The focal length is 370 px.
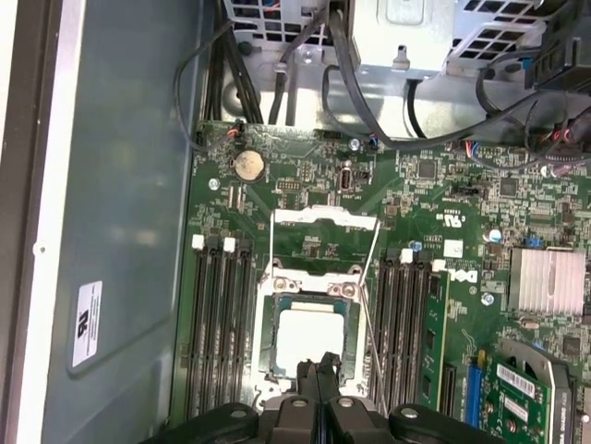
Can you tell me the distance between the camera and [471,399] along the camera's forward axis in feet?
0.81

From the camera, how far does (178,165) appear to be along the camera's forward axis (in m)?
0.23

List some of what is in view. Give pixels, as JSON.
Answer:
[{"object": "thin wire lever", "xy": [367, 318]}]

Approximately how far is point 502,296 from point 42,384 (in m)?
0.26

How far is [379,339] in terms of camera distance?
0.25 m

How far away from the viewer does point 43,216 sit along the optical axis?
10.2 centimetres

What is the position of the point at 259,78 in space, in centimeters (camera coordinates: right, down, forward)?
(-2.6, -11.2, 27.4)

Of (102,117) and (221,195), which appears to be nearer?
(102,117)

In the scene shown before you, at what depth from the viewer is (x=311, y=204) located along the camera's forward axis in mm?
252

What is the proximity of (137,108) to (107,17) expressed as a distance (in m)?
0.04

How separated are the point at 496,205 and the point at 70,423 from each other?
0.27m

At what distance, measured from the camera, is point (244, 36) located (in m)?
0.26

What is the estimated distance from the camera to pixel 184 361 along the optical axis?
0.819 ft

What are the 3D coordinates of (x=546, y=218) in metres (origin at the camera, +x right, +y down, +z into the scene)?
(0.177, -0.006, 0.255)

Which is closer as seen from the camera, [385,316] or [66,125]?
[66,125]

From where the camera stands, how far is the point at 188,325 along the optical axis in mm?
251

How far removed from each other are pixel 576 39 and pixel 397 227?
138 millimetres
